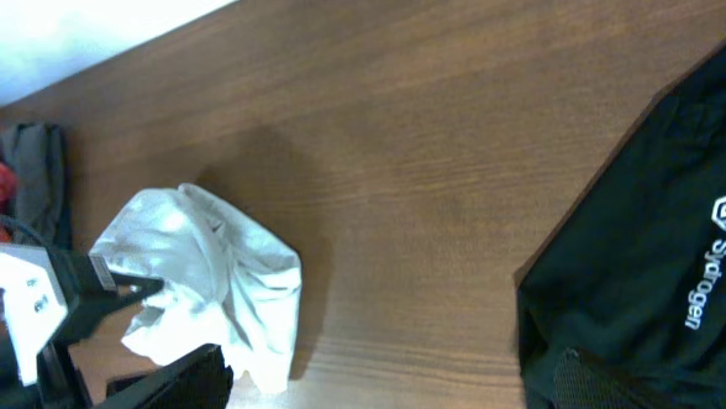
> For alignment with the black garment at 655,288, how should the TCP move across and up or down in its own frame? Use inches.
right: 7.4 and down: 3.7
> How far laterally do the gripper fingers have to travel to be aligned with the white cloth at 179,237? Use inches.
left: 8.1
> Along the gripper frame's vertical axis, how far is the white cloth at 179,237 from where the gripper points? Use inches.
down: 4.2
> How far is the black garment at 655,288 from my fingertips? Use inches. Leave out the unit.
10.6
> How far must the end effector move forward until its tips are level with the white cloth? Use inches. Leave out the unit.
10.6
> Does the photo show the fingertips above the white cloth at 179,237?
no
